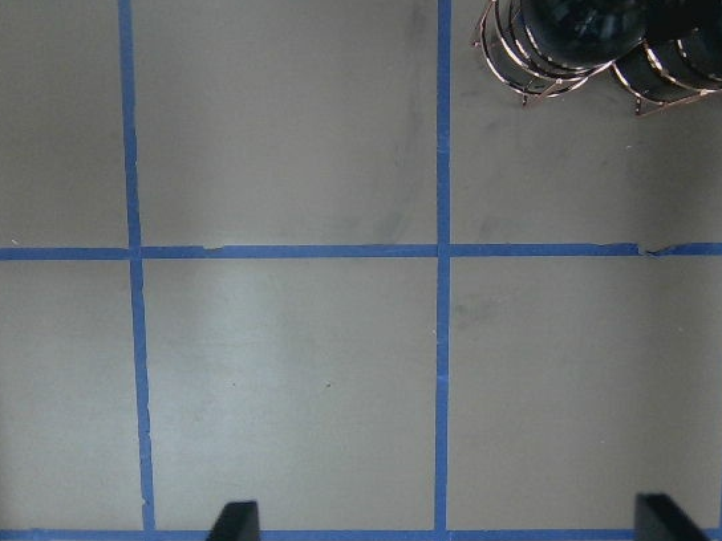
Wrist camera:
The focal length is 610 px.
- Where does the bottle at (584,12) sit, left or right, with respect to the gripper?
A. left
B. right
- B
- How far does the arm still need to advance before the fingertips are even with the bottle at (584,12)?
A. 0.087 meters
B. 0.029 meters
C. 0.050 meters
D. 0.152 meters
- D
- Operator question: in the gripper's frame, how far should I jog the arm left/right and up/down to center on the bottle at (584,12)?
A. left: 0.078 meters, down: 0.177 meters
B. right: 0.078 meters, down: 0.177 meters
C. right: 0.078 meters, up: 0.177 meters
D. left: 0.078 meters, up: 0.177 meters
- C
